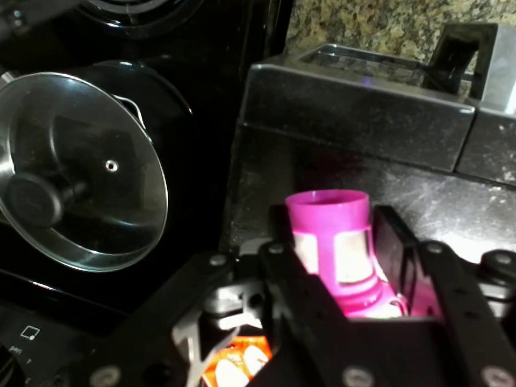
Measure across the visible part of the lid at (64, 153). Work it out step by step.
True size ≈ 20.1 cm
Endpoints: (27, 75), (119, 268)
Size in pixels = √((119 − 27)² + (268 − 75)²) = 214 px
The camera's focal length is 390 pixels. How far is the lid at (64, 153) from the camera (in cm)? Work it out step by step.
Distance = focal length × true size / size in pixels = 390 × 20.1 / 214 = 36.6 cm
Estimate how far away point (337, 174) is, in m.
0.183
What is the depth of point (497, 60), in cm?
18.7
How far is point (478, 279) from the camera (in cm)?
12.0
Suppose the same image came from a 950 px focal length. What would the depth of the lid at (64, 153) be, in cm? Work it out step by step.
Distance = focal length × true size / size in pixels = 950 × 20.1 / 214 = 89.2 cm
